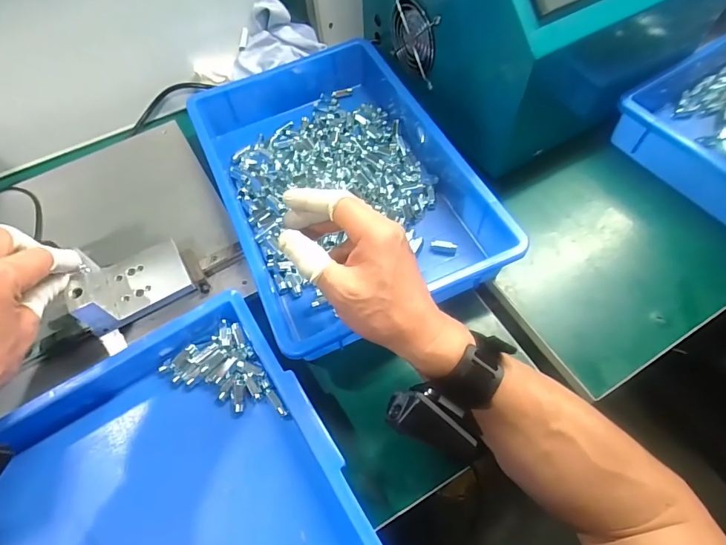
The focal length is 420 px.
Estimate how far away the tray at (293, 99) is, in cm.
46.5
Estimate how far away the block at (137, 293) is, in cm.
37.1
